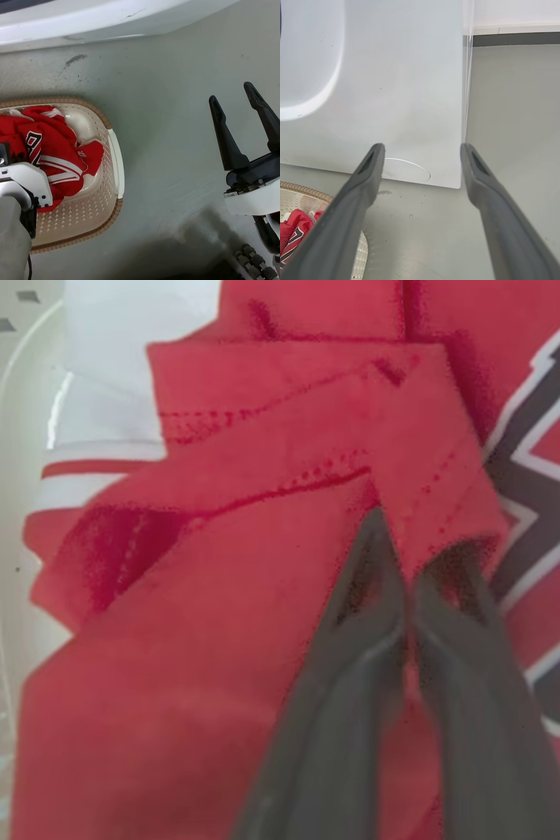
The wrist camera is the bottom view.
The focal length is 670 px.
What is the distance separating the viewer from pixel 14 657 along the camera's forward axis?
215 millimetres

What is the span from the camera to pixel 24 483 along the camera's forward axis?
0.203 meters

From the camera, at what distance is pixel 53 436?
0.645ft

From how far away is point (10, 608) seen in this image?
0.211 metres
